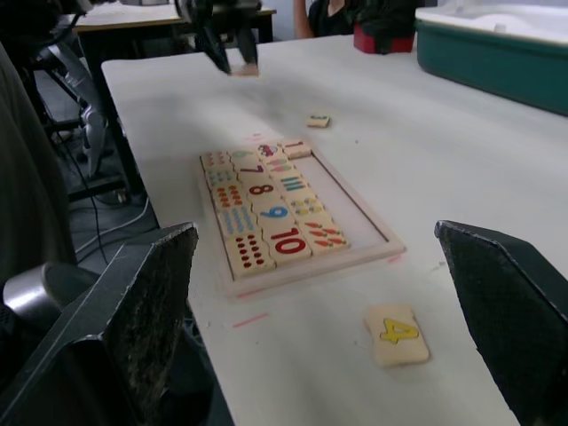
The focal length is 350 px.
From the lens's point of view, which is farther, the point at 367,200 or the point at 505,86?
the point at 505,86

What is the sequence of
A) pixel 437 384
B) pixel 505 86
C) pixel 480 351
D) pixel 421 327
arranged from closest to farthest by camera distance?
pixel 480 351
pixel 437 384
pixel 421 327
pixel 505 86

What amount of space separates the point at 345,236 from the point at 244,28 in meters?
0.27

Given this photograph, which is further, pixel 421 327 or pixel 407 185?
pixel 407 185

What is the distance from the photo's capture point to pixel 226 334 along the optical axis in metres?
0.20

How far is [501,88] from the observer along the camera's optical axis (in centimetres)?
47.3

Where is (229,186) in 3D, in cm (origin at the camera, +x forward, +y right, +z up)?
(31.2, -4.9, 2.2)

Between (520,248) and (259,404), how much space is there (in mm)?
139

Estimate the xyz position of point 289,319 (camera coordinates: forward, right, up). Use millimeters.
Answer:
(202, 3, -63)

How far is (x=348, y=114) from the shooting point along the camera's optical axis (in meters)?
0.45

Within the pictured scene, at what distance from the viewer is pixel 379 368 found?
17.5cm

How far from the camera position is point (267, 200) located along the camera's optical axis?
29.2 centimetres

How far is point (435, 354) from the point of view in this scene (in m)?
0.18

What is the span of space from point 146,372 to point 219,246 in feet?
0.61

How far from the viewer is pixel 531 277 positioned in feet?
0.21

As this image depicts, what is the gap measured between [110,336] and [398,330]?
6.66 inches

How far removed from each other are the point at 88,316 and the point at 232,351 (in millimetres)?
141

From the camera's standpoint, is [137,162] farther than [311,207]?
Yes

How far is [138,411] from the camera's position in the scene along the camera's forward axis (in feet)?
0.20

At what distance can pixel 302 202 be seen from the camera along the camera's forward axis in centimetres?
28.8

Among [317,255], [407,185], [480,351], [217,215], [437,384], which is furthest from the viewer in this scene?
[407,185]

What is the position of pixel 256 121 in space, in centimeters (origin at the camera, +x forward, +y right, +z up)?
(44.5, -3.6, 11.5)

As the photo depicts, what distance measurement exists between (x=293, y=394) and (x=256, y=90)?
47.5cm
